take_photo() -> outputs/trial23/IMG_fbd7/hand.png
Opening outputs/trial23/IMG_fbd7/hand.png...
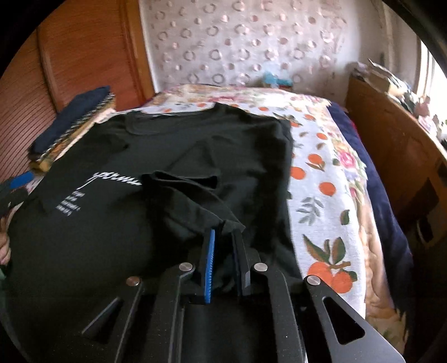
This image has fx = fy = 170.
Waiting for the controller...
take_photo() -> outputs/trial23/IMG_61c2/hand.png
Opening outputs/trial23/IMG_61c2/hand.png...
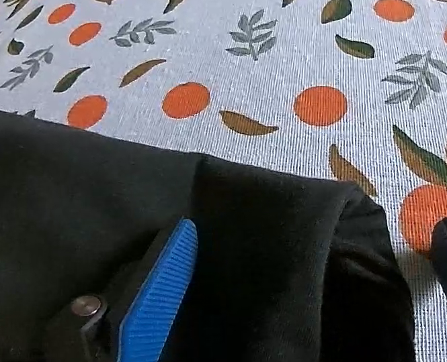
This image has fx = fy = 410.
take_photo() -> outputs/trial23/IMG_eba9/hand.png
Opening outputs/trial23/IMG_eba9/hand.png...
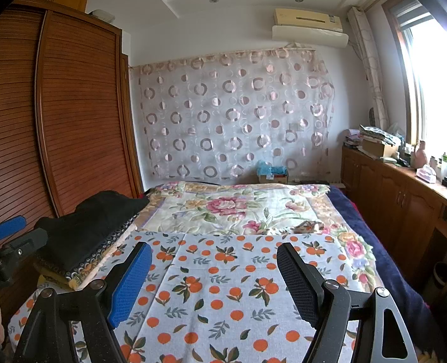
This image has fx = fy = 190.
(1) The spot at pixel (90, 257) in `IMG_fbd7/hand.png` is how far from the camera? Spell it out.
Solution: Ninety-nine millimetres
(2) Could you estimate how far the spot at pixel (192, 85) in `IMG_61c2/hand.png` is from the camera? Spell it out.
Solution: One hundred sixty-nine millimetres
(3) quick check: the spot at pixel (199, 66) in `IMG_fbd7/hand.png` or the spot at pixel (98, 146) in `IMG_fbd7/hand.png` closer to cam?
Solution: The spot at pixel (98, 146) in `IMG_fbd7/hand.png`
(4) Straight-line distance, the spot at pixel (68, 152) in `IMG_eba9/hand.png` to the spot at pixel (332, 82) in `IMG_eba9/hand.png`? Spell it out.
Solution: Two thousand three hundred eighty-one millimetres
